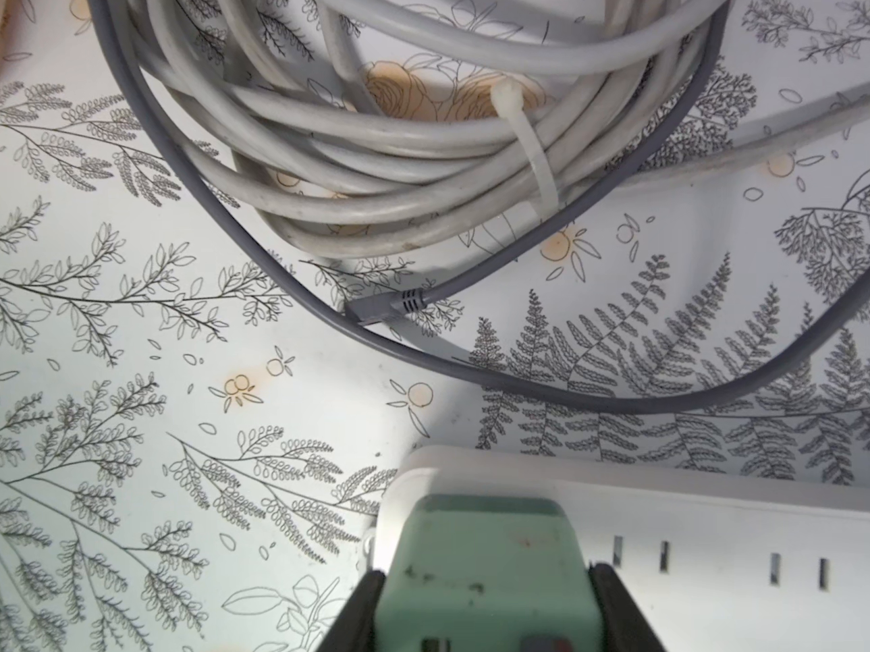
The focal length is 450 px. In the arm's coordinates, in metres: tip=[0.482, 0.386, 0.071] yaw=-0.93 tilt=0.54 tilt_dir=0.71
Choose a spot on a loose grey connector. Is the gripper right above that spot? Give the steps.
Loose grey connector: at (389, 307)
Where the gripper would land: (484, 594)
Offset right in the image ~ -0.036 m
Offset up in the image ~ 0.064 m
Image right, in the arm's axes = (cos(yaw), sin(yaw)) = (cos(-0.93), sin(-0.93)) = (0.598, -0.802)
Image up, in the arm's axes = (-sin(yaw), cos(yaw)) = (0.802, 0.598)
Move = offset right * image right + offset up * image up = -0.036 * (0.598, -0.802) + 0.064 * (0.802, 0.598) = (0.030, 0.067) m
Target = tip + move = (0.482, 0.386) + (0.030, 0.067) = (0.512, 0.453) m
Distance to move = sqrt(0.030**2 + 0.067**2) = 0.073 m
Lined up (within 0.02 m)? 0.073 >= 0.02, so no
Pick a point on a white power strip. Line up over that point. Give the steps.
White power strip: at (844, 560)
Where the gripper would land: (484, 594)
Offset right in the image ~ 0.093 m
Offset up in the image ~ -0.001 m
Image right, in the arm's axes = (cos(yaw), sin(yaw)) = (cos(-0.93), sin(-0.93)) = (0.598, -0.802)
Image up, in the arm's axes = (-sin(yaw), cos(yaw)) = (0.802, 0.598)
Move = offset right * image right + offset up * image up = 0.093 * (0.598, -0.802) + (-0.001) * (0.802, 0.598) = (0.055, -0.075) m
Target = tip + move = (0.482, 0.386) + (0.055, -0.075) = (0.537, 0.311) m
Distance to move = sqrt(0.055**2 + (-0.075)**2) = 0.093 m
Already lined up (within 0.02 m)? 0.093 >= 0.02, so no
